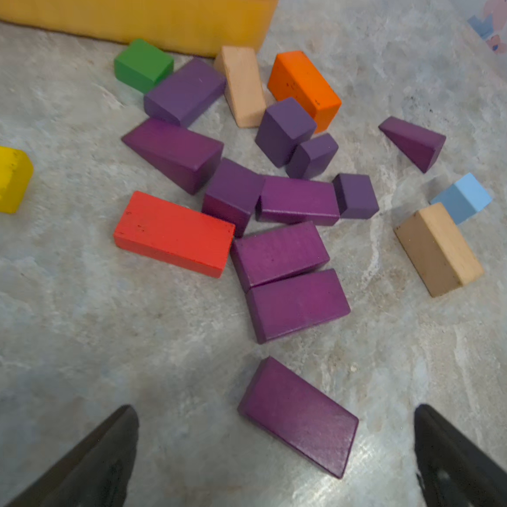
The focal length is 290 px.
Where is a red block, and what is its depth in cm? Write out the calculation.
Position in the image: (162, 230)
Endpoints: (121, 217), (228, 252)
Size in the image = √((228 - 121)² + (252 - 217)²) = 113 px
True size ≈ 5.9 cm
Depth = focal length · true size / size in the image = 290 · 5.9 / 113 = 15.1 cm
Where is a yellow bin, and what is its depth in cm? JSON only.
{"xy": [191, 17], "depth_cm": 21.2}
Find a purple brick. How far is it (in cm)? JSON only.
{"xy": [185, 94], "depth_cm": 20.8}
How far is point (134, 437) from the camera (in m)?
0.092
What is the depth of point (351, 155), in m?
0.263
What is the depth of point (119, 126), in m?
0.197
